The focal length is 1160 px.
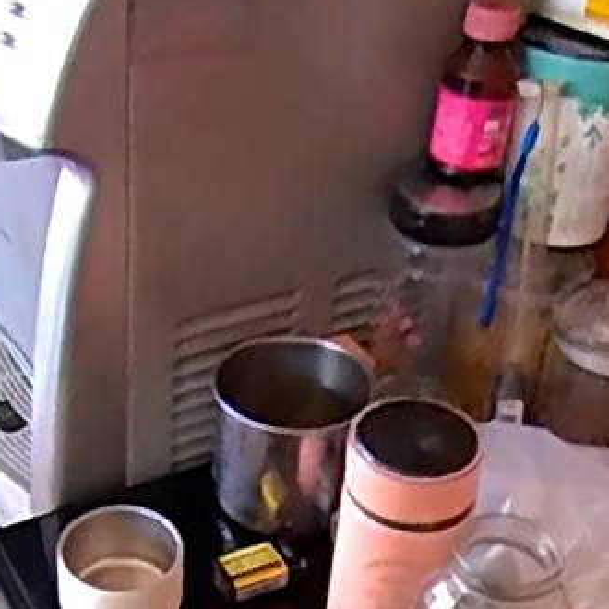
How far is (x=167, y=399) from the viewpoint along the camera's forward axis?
69.8cm

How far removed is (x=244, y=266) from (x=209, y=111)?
4.17 inches

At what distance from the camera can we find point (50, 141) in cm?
56.6

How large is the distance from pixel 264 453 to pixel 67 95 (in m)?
0.228

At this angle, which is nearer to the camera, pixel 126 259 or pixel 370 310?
pixel 126 259

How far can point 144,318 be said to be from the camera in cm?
66.4

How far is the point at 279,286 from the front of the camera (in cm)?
70.6

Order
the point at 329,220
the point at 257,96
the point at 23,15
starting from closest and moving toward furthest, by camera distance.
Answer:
the point at 23,15 → the point at 257,96 → the point at 329,220

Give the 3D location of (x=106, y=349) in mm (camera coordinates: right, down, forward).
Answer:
(-116, 26, 669)

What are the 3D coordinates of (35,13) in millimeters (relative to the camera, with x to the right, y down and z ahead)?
(-132, -143, 574)

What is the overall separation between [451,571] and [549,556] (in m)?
0.043

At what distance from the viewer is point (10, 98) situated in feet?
1.954

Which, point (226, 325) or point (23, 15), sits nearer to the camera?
point (23, 15)

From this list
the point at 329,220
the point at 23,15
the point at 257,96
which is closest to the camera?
the point at 23,15

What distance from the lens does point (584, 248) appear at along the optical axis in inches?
28.06

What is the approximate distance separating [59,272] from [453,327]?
9.56 inches

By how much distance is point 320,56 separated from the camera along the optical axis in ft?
2.097

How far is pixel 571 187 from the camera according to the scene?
68.5 cm

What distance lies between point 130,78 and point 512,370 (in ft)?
0.955

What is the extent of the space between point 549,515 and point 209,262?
23.5cm

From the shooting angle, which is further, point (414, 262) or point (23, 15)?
point (414, 262)

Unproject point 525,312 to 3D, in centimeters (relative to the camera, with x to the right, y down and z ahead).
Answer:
(13.0, 0.6, 70.1)

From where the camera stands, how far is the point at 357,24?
641 millimetres
